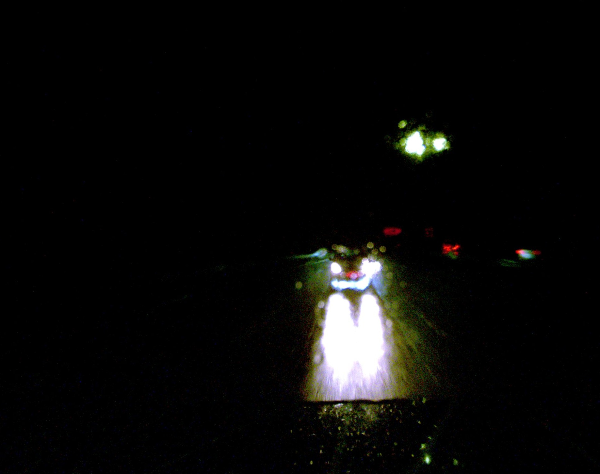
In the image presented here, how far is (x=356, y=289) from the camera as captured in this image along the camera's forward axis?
10.8 metres

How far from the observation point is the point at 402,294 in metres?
9.42

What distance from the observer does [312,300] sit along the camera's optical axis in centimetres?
939

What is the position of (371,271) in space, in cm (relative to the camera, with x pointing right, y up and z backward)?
(269, -132, -1152)

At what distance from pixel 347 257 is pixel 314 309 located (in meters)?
3.94

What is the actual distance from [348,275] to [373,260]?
162cm

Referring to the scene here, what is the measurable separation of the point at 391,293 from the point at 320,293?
250 cm

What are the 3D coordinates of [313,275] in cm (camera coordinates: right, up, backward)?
(74, -208, -1683)

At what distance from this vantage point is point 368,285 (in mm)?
11668

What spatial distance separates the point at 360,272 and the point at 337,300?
143 centimetres

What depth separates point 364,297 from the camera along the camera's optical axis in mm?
9458

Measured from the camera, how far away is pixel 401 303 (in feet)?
27.0

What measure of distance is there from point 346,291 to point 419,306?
3518 mm

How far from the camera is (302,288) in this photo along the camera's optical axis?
11.8 m

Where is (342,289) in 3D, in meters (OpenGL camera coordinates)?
(1.49, -1.88, -10.92)

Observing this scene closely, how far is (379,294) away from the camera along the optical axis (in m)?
9.74

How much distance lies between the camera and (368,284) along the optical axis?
1156 cm

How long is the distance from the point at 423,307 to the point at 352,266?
428 centimetres
